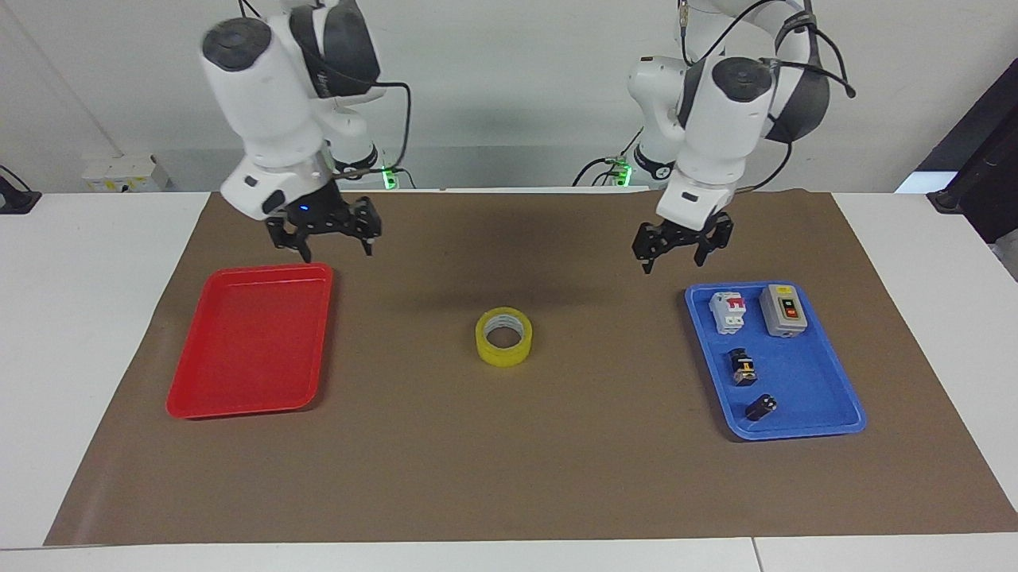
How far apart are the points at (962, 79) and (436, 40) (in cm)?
186.6
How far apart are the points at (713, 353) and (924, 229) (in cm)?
73.4
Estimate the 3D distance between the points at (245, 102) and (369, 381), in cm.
57.4
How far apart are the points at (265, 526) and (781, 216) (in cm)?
127.9
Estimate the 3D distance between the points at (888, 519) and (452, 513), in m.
0.728
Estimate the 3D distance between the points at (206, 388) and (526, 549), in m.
0.653
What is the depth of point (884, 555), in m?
0.784
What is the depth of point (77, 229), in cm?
114.4
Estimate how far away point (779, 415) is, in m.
0.904
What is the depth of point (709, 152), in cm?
59.9
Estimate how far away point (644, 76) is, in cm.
113.0
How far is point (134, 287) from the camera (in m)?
1.052
